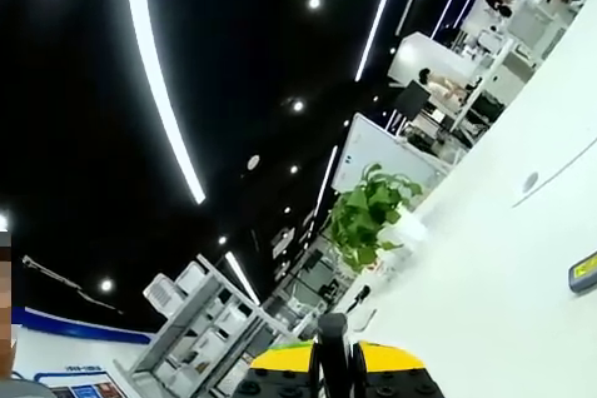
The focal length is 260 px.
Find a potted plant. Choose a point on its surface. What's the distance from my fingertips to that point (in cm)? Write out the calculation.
Where the fingertips would meet: pixel (353, 333), depth ≈ 12.8 cm
Potted plant: pixel (373, 205), depth ≈ 76.2 cm
Ahead = object depth - fingertip depth = 76.2 - 12.8 = 63.4 cm
Right of the fingertips ≈ 11.1 cm
Down from the fingertips ≈ -11.3 cm
Straight-line distance = sqrt(ahead^2 + right^2 + down^2) = sqrt(63.4^2 + 11.1^2 + (-11.3)^2) = 65.3 cm
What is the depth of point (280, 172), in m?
4.48
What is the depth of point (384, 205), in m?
0.76
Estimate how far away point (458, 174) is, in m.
0.93
